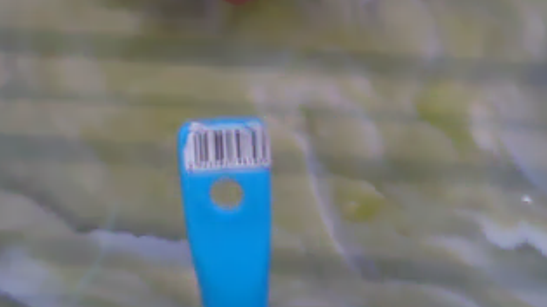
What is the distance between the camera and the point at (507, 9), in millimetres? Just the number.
307
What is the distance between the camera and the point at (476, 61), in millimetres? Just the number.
308
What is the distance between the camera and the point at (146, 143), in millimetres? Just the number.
300
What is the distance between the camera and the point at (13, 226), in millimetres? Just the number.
299
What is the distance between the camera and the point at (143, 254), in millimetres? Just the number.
303
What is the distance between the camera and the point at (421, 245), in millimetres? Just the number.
311
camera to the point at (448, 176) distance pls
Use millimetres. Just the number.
310
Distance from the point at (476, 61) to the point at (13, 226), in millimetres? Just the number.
190
